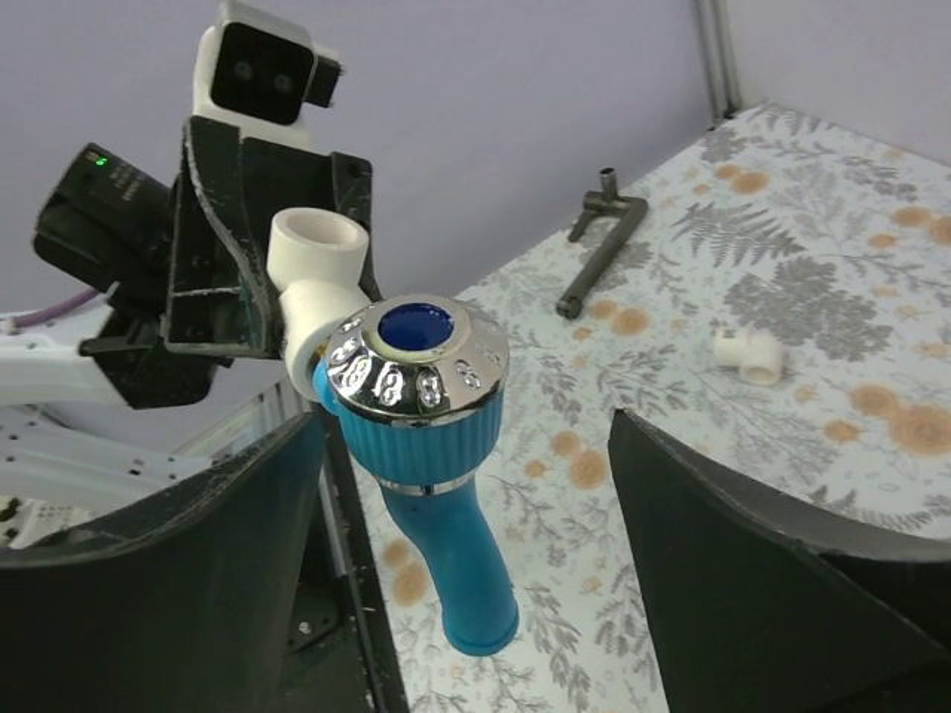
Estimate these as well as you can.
In the camera image, is it false that the blue faucet isn't on the loose white fitting's left?

yes

Which way do you tap the blue faucet, right or left in this view, to close the gap between it and the loose white fitting?

right

A gripper starting at the camera moves straight at a fixed speed. Which of the blue faucet or the loose white fitting takes more time to reach?

the loose white fitting

Considering only the loose white fitting and the blue faucet, is the blue faucet in the background or the foreground?

the foreground

